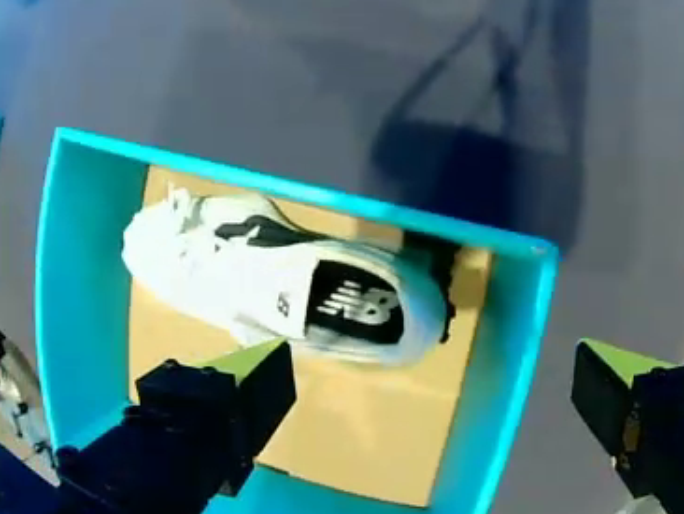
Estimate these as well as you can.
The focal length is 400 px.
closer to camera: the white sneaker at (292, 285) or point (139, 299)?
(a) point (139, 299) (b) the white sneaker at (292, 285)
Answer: b
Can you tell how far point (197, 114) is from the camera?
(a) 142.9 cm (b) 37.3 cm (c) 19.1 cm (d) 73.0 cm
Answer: b
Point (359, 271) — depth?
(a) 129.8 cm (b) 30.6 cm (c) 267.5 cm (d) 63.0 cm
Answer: b
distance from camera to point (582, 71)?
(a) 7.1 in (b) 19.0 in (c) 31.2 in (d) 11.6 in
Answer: d
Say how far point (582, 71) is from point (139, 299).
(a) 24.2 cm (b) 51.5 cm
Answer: b
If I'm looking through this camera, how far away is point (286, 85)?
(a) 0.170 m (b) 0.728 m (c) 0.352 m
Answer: c
